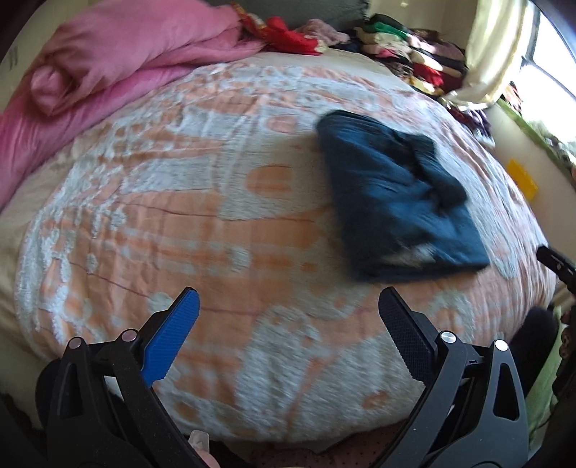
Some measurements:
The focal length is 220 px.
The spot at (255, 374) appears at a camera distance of 0.13 meters.
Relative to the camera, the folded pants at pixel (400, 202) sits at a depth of 0.14 meters.
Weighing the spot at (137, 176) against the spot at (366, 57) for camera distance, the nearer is the spot at (137, 176).
